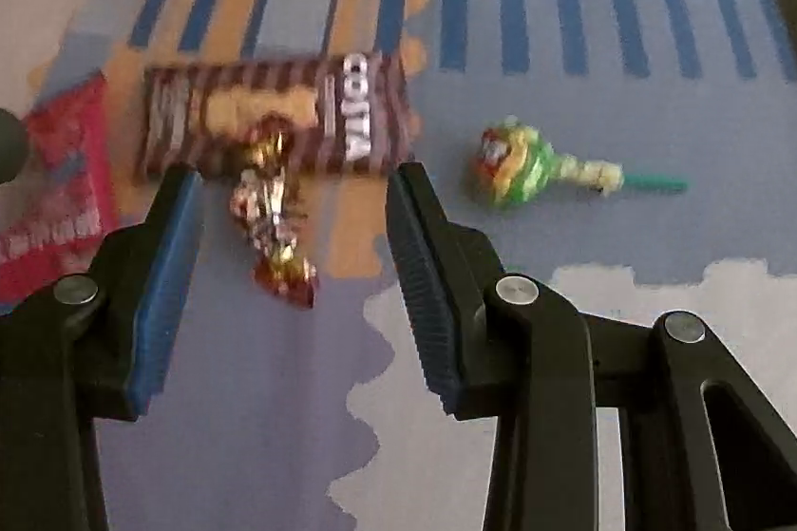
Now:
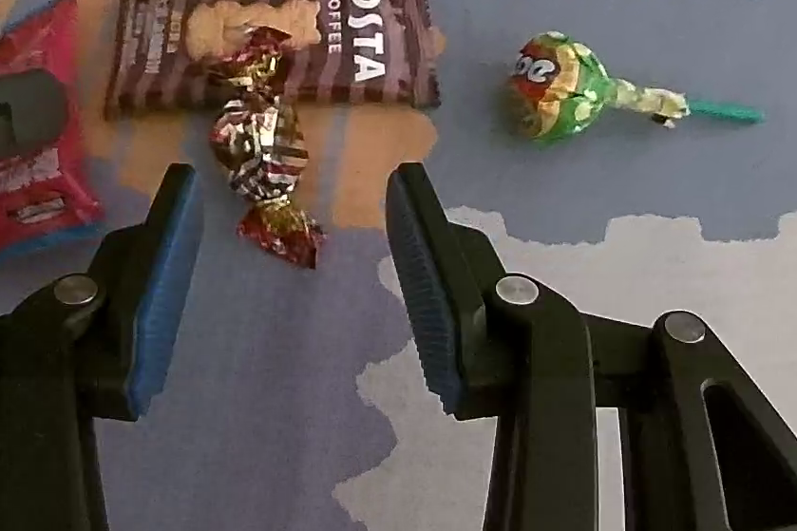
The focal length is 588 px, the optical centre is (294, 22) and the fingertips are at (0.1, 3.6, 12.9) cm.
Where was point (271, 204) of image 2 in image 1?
[278, 256]
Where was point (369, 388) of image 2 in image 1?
[356, 405]
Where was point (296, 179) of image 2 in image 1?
[298, 236]
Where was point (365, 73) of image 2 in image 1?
[354, 151]
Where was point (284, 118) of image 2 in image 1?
[288, 186]
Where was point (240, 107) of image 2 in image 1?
[253, 180]
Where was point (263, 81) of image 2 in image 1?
[272, 158]
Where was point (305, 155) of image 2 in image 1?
[305, 217]
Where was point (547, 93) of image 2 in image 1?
[500, 171]
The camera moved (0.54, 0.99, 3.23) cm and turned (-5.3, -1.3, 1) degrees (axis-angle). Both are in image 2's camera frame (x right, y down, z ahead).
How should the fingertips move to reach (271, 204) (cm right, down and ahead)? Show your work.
In image 1: (278, 256)
Lens distortion: small
Without the rotation = (278, 256) rotated by (5.3, 1.3, -1) degrees = (295, 195)
Disparity in x = 295 − 271 = 24 px
Pixels from centre = 295 − 294 = 1 px
Depth = (focal length × move right − pixels from centre × move ahead) ÷ disparity = (588 × 0.54 − 1 × 3.23) ÷ 24 = (317.52 − 3.23) ÷ 24 = 314.29 ÷ 24 = 13.1 cm
Right of the camera = (x − centre x) × depth ÷ focal length = (271 − 294) × 13.1 ÷ 588 = -0.5 cm
Down from the camera = (y − centre y) × depth ÷ focal length = (204 − 22) × 13.1 ÷ 588 = 4.1 cm
Offset = (right, down, depth) − fingertips = (-0.5, 4.1, 13.1) − (0.1, 3.6, 12.9) = (-0.6, 0.5, 0.2) cm
Between the fingers? yes
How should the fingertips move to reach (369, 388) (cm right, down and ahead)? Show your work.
In image 1: (356, 405)
Lens distortion: too large to triangulate
Estimated depth ≈ 11.1 cm
Right of the camera ≈ 1.7 cm
Down from the camera ≈ 8.1 cm
Offset = (right, down, depth) − fingertips = (1.7, 8.1, 11.1) − (0.1, 3.6, 12.9) = (1.6, 4.5, -1.8) cm
Between the fingers? no
